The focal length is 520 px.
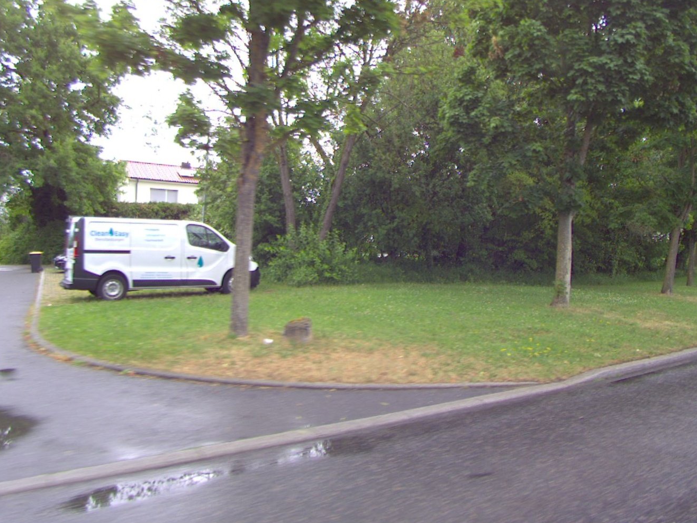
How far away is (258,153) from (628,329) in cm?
701

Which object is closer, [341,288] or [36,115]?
[341,288]

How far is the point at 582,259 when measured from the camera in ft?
80.7

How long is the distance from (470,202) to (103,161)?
921 inches

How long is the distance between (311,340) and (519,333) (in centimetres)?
357

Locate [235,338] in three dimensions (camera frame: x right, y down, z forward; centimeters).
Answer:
(-157, 102, 714)

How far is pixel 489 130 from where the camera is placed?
11.4 metres

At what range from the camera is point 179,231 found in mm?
12927

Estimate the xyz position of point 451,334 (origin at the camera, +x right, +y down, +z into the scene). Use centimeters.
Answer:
(158, 109, 820)

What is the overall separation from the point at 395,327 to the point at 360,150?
883 centimetres

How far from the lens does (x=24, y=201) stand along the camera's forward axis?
3890 cm

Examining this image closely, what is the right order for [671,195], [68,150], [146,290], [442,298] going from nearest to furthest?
[442,298] → [146,290] → [671,195] → [68,150]

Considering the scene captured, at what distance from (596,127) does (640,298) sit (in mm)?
4728

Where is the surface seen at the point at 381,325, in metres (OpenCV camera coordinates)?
(0.53, 1.01, 8.65)

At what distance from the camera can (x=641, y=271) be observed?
2917cm

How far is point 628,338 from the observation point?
28.4ft

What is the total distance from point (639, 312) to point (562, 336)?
416cm

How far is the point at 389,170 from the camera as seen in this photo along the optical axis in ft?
52.4

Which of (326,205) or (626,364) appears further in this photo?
(326,205)

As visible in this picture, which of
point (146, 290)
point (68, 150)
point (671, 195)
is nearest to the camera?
point (146, 290)

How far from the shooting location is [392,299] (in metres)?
11.5

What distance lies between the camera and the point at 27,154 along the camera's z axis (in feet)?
97.0

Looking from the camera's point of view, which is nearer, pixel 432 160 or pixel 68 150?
pixel 432 160
